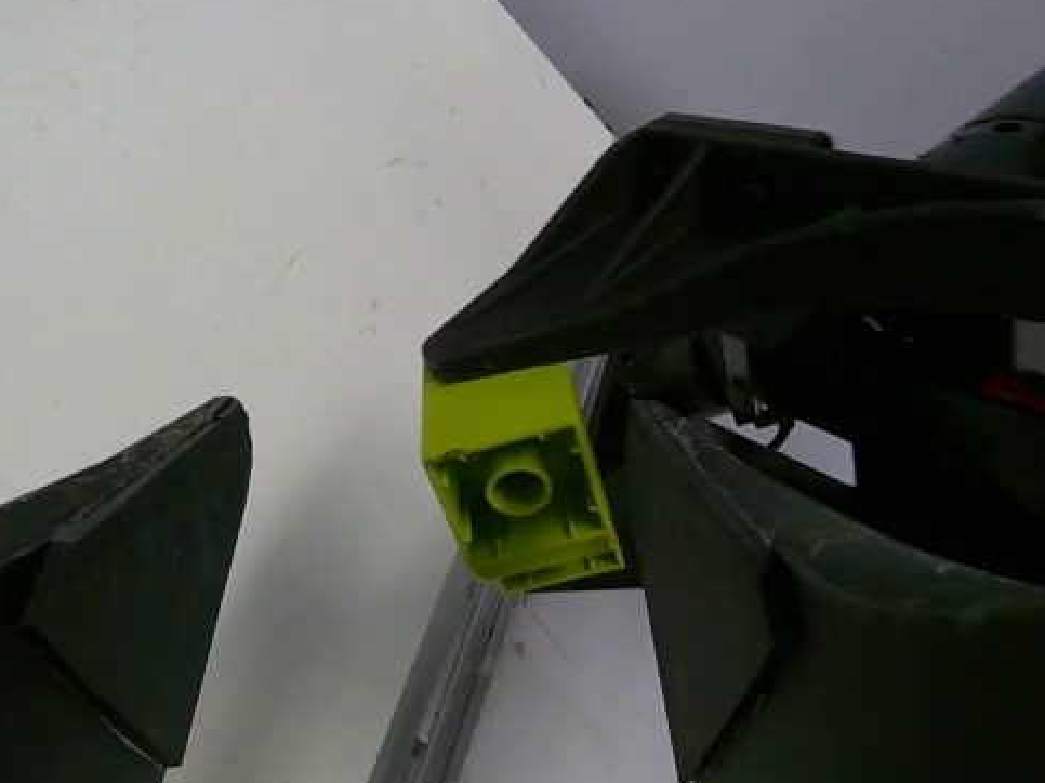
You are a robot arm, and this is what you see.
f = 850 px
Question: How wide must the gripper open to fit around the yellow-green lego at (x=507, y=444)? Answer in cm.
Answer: Looks like 3.2 cm.

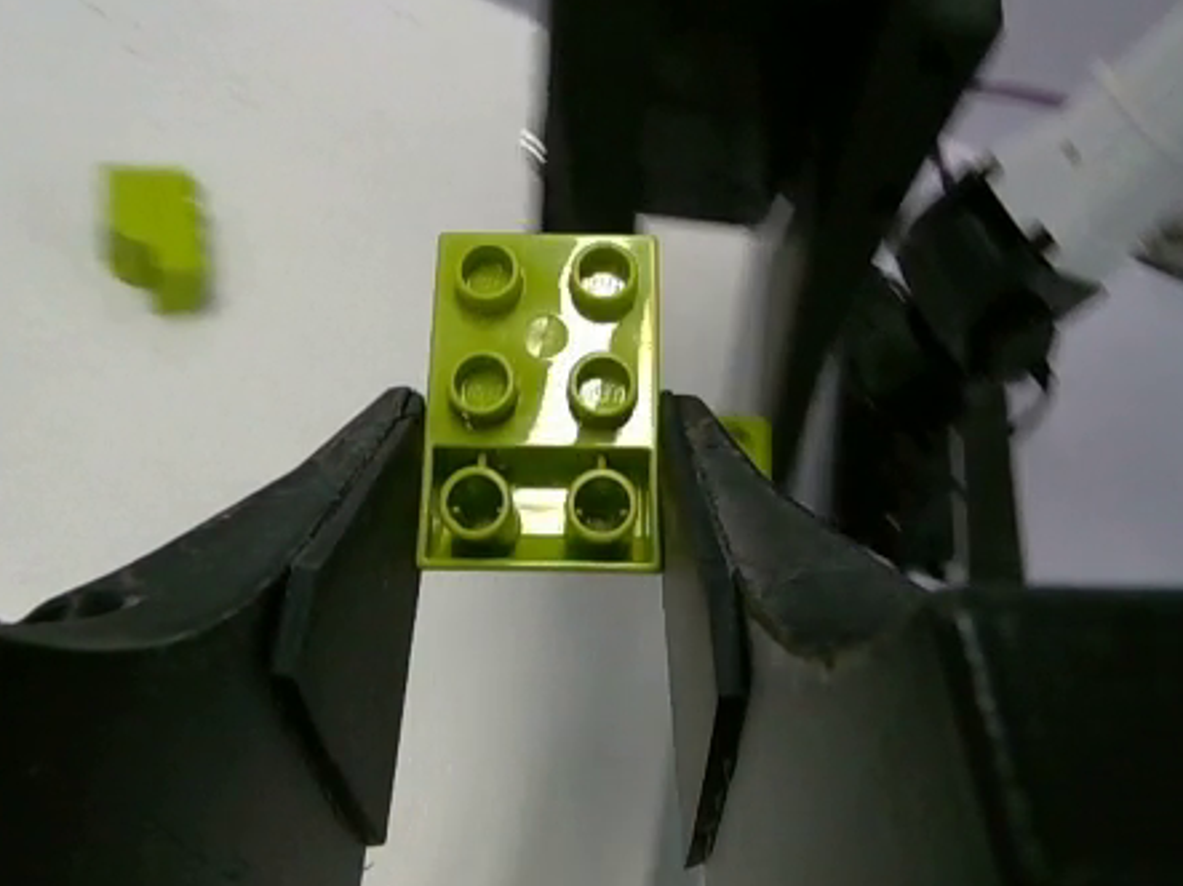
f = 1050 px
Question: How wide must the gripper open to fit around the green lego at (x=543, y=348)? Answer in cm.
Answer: Looks like 3.1 cm.

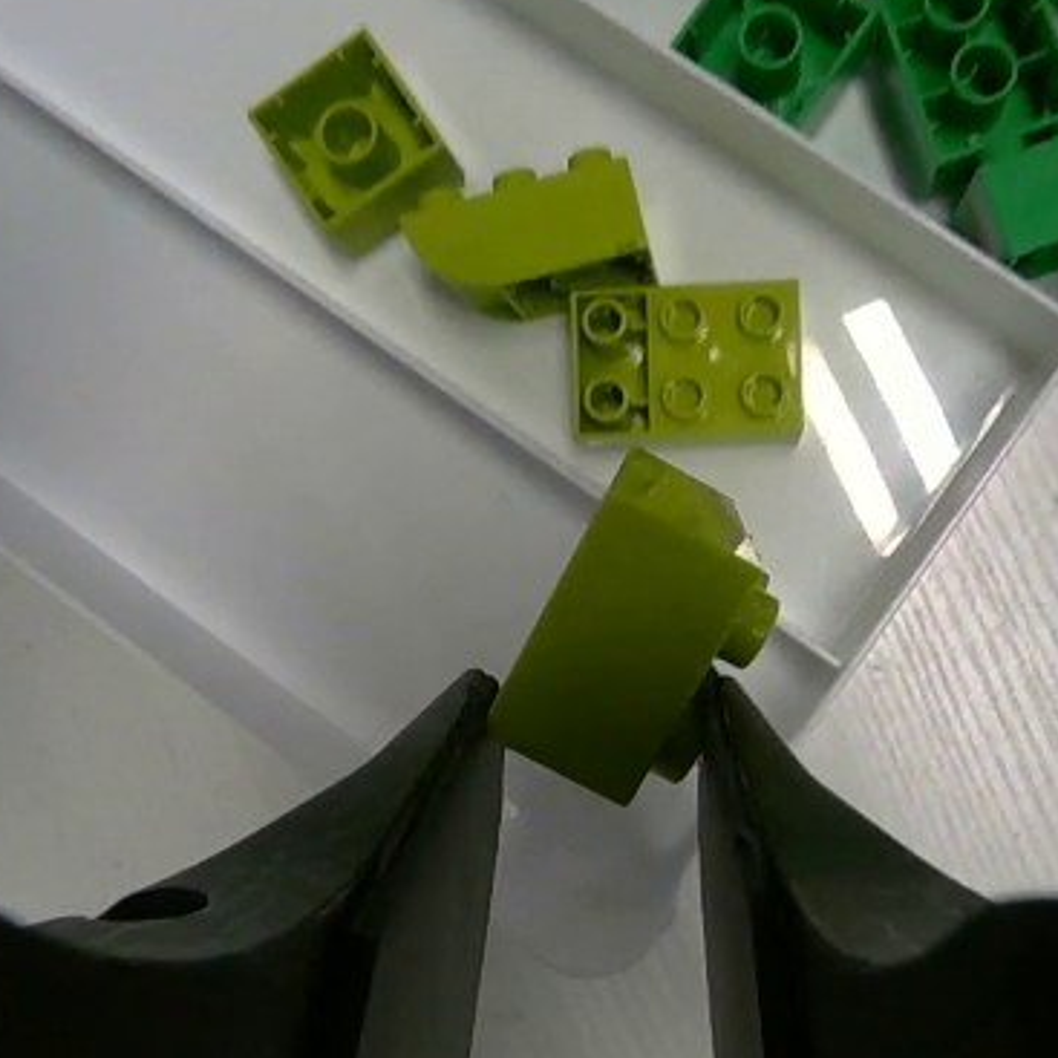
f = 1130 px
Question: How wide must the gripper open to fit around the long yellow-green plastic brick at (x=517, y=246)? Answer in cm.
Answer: Looks like 4.2 cm.

